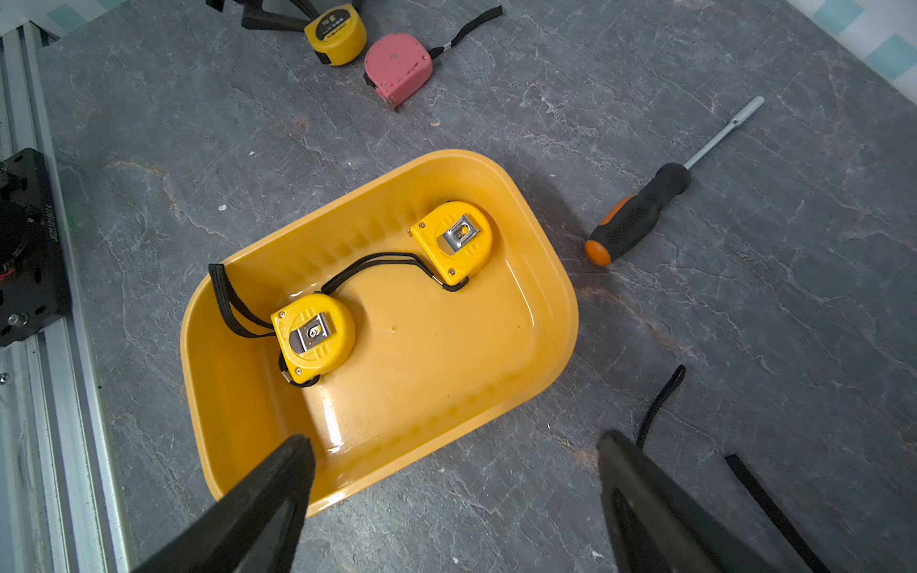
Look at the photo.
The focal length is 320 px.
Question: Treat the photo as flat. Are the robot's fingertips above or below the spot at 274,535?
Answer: In the photo, the robot's fingertips are above the spot at 274,535.

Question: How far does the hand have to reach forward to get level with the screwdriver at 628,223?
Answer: That'd be 164 mm.

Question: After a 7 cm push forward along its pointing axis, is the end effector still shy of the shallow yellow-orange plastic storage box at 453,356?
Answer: Yes

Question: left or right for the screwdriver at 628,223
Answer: Right, that's it.

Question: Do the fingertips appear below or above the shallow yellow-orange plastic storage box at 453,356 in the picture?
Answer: The fingertips appear below the shallow yellow-orange plastic storage box at 453,356 in the picture.

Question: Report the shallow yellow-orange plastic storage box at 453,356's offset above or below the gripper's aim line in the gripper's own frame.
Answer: The gripper should go 76 mm down.

